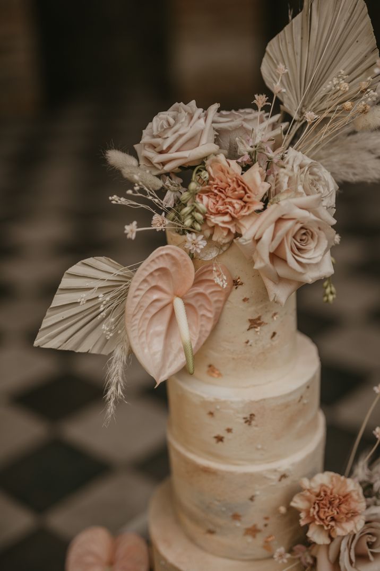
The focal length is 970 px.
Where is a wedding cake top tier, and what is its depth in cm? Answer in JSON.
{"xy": [246, 329], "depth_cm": 84.1}
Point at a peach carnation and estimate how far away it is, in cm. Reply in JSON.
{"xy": [231, 197], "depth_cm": 76.8}
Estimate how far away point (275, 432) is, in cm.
86.8
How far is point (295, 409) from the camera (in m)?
0.872
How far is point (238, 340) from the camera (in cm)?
84.5
